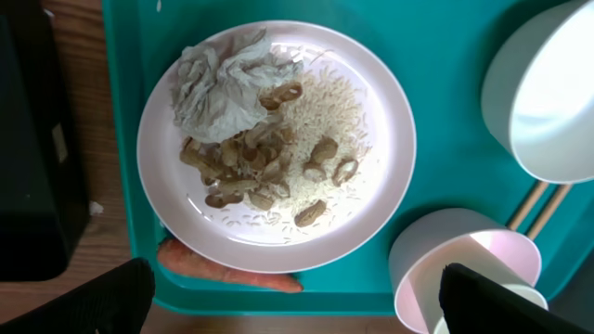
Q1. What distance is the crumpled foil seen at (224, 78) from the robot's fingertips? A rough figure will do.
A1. 4in

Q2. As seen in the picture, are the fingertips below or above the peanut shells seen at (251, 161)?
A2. below

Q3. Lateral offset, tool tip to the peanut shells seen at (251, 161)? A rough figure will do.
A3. left: 1in

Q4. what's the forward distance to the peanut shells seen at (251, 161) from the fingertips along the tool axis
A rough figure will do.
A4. 4in

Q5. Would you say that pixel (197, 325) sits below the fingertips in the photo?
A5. yes

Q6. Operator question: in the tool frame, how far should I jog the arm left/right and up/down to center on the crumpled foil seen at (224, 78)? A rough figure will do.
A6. left: 2in and up: 2in

